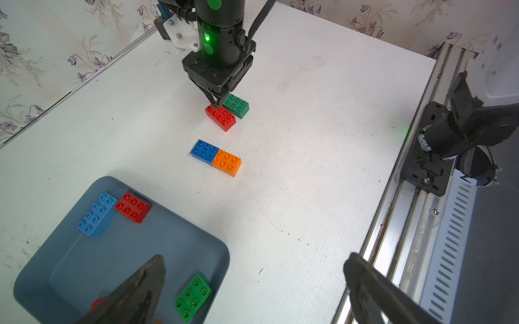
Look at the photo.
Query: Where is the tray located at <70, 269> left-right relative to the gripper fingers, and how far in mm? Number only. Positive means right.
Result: -305
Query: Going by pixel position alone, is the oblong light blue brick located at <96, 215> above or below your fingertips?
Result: Above
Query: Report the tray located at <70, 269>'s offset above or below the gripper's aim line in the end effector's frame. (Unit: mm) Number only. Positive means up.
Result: -197
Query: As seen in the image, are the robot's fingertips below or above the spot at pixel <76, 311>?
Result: Above
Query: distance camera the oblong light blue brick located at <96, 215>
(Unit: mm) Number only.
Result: 313
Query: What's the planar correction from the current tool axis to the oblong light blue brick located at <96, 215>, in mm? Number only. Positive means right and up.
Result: (-275, -133)
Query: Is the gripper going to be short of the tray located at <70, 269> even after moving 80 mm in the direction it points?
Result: Yes
